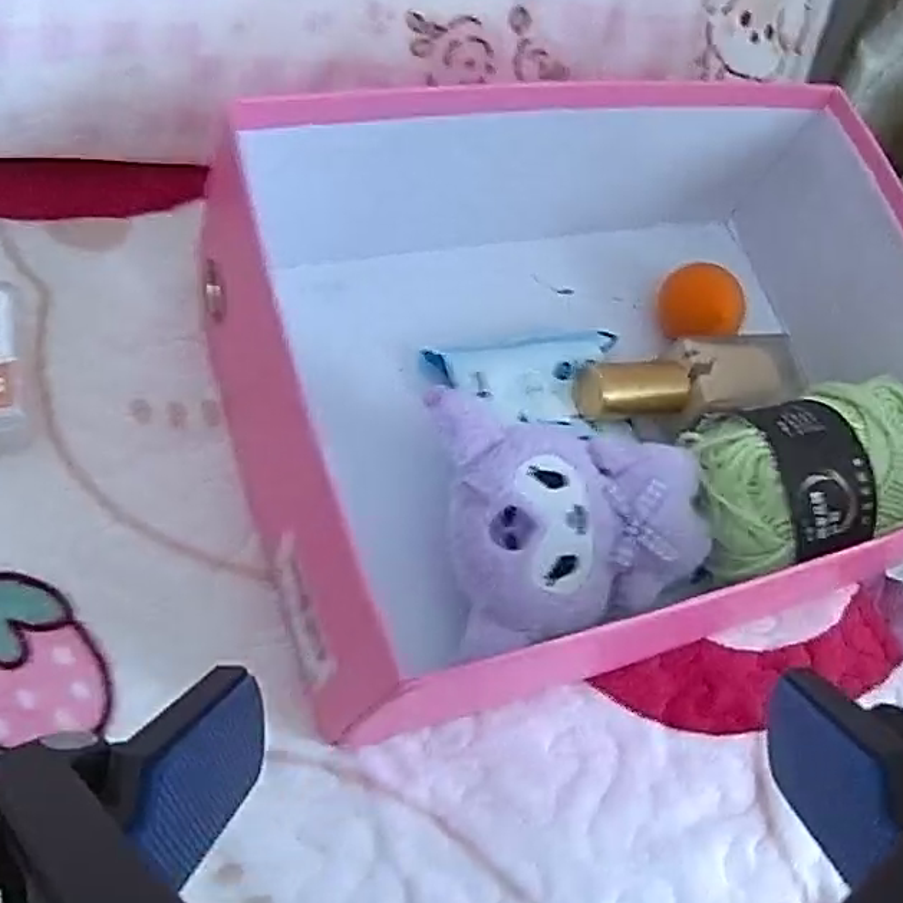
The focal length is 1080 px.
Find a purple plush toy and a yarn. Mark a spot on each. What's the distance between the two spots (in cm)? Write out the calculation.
Purple plush toy: pixel (569, 531), depth ≈ 37.8 cm
Yarn: pixel (745, 506), depth ≈ 40.5 cm
Offset across the image ≈ 7.0 cm
Depth offset = 40.5 − 37.8 = 2.7 cm
Straight-line distance = √(offset across the image² + depth offset²) = √(7.0² + 2.7²) = 7.5 cm
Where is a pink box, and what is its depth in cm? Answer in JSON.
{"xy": [378, 227], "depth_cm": 45.0}
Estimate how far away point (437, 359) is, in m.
0.443
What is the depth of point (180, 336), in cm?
42.0
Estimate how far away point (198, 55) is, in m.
0.396
